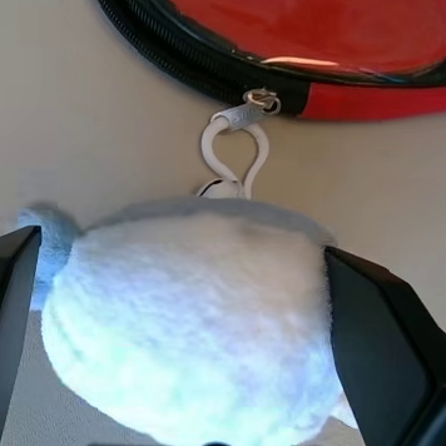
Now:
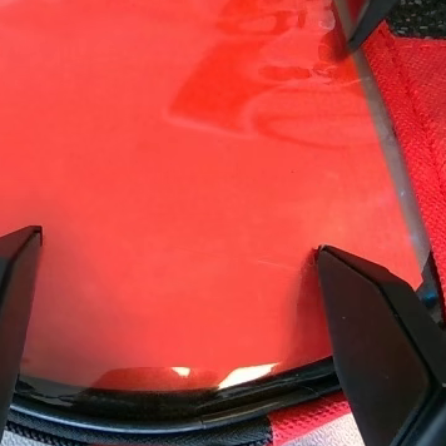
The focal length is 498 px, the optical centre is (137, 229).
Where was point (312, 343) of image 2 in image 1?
[352, 70]
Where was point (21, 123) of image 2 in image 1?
out of view
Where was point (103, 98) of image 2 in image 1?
out of view
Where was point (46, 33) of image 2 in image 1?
out of view
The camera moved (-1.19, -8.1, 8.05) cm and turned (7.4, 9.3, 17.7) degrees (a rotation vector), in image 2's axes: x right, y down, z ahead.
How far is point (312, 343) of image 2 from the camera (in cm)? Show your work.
Same point in image 1: (352, 70)
Lens distortion: small
Corrected for the turn = (352, 70) rotated by (-7.4, -9.3, -17.7) degrees = (214, 102)
Shift in y = 102 - 343 = -241 px
Pixels from centre = 102 - 229 = -127 px
Depth = (focal length · move down - pixels from centre · move ahead) / shift = (498 · (-8.1) - (-127) · 8.05) / (-241) = (-4033.8 - (-1022.35)) / (-241) = -3011.45 / (-241) = 12.5 cm
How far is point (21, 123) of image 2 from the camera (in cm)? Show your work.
Same point in image 1: out of view, so can't triangulate
Depth ≈ 14.7 cm
